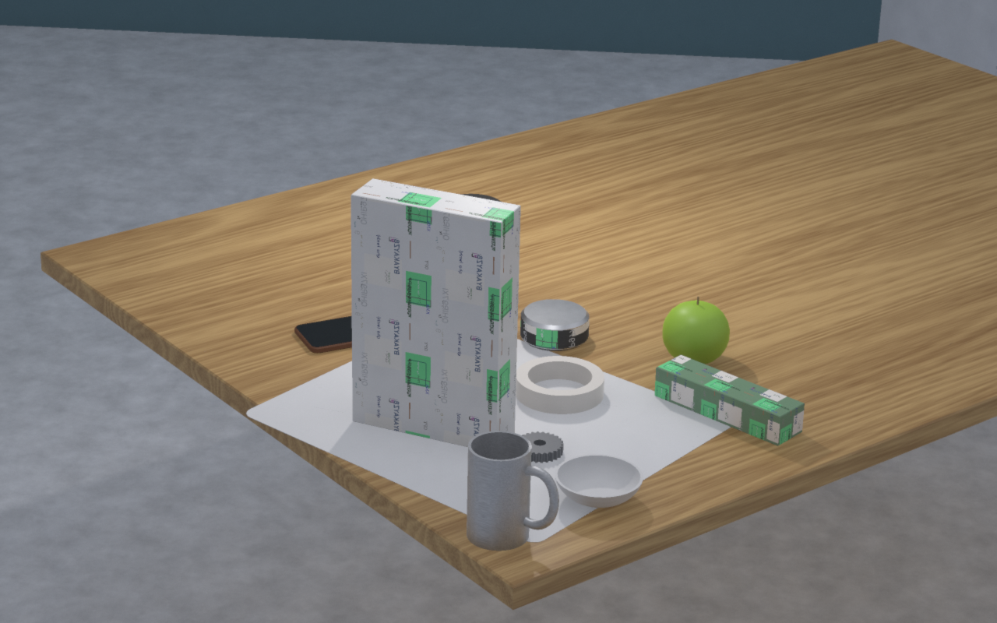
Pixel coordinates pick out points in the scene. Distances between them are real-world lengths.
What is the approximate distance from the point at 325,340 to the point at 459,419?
0.30 m

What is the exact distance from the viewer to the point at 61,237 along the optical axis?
15.075 ft

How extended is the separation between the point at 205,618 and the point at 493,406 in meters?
1.00

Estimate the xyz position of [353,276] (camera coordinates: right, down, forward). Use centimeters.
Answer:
(-16.2, -3.9, 249.0)

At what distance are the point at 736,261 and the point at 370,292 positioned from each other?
69.8cm

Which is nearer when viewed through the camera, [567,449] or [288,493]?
[567,449]

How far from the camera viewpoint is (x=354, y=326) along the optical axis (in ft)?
8.25

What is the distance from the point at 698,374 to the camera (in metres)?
2.61

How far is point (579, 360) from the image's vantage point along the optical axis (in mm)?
2669

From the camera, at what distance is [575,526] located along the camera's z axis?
2.36m

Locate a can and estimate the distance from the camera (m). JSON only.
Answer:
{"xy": [554, 325], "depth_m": 2.732}

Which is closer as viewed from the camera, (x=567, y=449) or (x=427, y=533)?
(x=427, y=533)

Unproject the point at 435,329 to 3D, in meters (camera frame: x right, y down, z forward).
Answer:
(-0.070, 0.020, 2.473)

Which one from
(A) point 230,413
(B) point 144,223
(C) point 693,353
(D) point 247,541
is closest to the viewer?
(C) point 693,353

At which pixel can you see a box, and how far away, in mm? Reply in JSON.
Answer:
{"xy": [434, 311], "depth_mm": 2465}

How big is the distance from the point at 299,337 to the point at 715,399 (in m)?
0.53

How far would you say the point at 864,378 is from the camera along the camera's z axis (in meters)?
2.70

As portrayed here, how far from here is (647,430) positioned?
8.411 ft

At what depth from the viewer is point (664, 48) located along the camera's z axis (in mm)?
5743
